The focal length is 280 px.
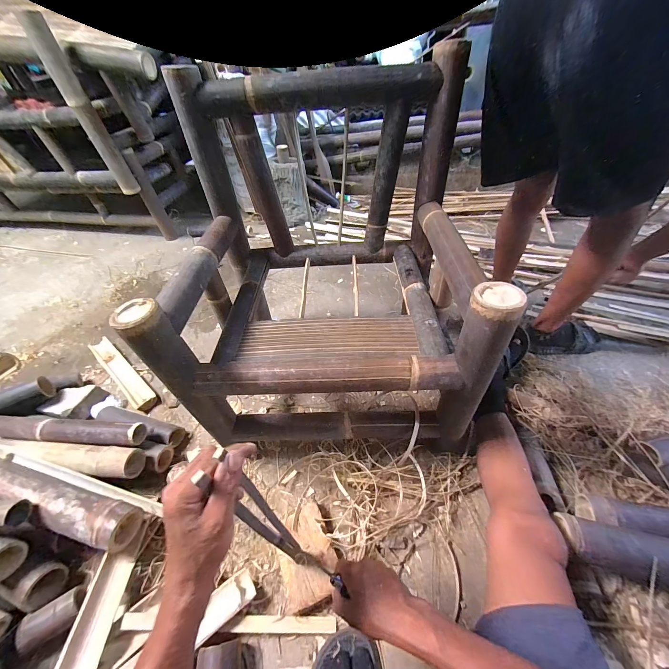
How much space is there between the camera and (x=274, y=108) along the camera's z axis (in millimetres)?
632

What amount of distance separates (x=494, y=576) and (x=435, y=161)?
2.766ft

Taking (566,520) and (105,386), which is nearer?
(566,520)

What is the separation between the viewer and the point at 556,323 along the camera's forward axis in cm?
87.7

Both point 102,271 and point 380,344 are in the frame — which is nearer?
point 380,344

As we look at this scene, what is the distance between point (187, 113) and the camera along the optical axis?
61.8cm

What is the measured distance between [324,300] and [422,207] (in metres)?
0.59

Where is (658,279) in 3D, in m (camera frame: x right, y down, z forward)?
(1.184, -0.200, 1.031)

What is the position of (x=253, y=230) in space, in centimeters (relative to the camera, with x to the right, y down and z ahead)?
(-48.7, -62.4, 169.0)

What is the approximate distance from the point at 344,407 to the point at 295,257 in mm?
483

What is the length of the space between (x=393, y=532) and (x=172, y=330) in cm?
62.4

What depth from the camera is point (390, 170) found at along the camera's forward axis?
2.301 feet

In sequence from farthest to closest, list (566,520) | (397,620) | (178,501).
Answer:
1. (566,520)
2. (397,620)
3. (178,501)

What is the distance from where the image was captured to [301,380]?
1.764ft

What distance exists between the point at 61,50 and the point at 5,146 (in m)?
0.67

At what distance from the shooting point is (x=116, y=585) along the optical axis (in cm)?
55.8

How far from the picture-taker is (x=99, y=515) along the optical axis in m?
0.58

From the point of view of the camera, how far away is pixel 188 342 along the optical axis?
3.580 feet

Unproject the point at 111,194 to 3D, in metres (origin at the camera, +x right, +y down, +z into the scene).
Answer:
(-1.233, -0.775, 1.557)

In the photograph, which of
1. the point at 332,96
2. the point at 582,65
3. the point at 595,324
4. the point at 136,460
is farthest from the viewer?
the point at 595,324

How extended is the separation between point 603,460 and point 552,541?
13.12 inches

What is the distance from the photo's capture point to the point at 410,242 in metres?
0.83

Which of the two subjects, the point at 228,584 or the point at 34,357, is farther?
the point at 34,357
